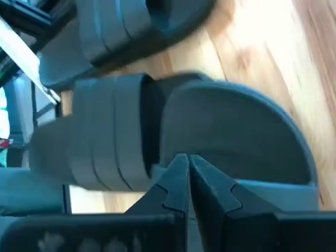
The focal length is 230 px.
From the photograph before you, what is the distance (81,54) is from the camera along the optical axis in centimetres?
27.6

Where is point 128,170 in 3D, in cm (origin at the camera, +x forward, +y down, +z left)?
(18.7, 3.7, 3.2)

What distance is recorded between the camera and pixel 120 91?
0.19m

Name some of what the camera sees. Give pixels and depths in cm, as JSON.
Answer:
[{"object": "strap", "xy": [110, 133], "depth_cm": 19.2}]

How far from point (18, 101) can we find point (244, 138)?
2.77 meters

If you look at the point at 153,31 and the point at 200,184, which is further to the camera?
the point at 153,31

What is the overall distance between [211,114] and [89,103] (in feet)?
0.37

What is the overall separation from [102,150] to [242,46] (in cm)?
14.7

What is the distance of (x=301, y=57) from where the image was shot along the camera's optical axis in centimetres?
16.2

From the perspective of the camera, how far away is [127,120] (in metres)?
0.19

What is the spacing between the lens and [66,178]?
24.1 centimetres

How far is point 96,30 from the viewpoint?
206 mm

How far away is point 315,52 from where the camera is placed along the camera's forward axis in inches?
6.21

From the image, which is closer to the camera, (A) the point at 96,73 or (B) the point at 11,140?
(A) the point at 96,73

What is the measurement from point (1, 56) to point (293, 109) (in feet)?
1.60

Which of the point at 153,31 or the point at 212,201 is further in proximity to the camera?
the point at 153,31

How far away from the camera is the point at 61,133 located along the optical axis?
0.25 meters

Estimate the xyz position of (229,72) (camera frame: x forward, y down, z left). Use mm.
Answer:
(191, -45, -52)
